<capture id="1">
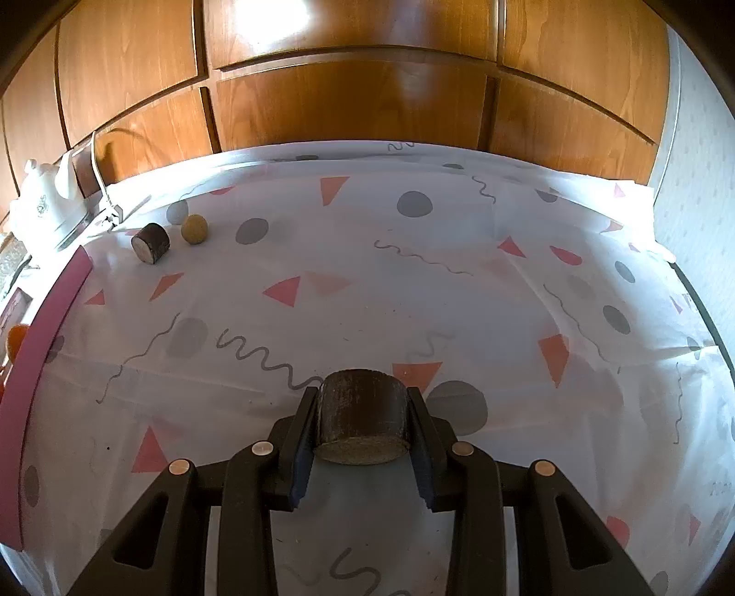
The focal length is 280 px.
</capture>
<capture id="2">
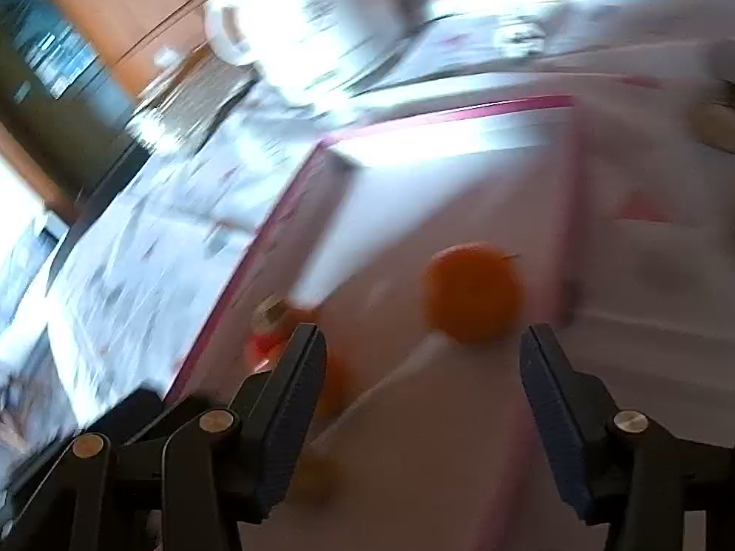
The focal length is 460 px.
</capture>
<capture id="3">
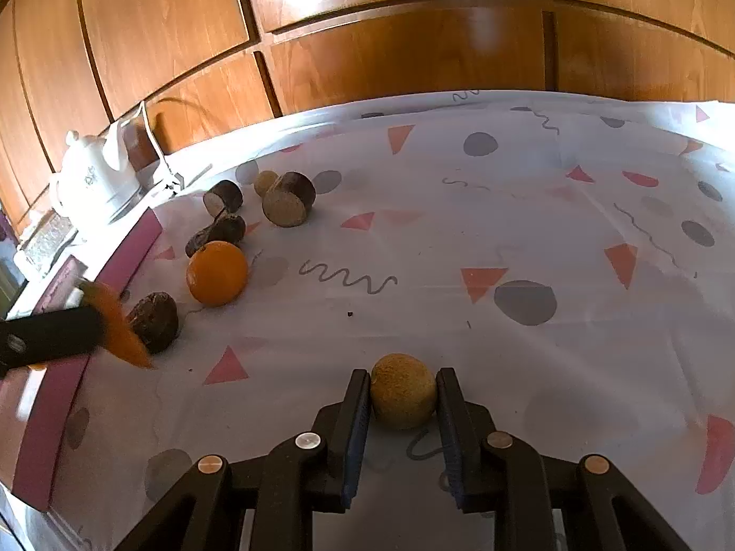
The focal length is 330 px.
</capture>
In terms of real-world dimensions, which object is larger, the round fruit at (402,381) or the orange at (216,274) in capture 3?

The orange

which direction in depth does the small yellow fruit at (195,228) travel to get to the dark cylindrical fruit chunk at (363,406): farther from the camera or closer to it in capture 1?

Closer

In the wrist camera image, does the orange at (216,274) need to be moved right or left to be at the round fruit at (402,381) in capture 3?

Right

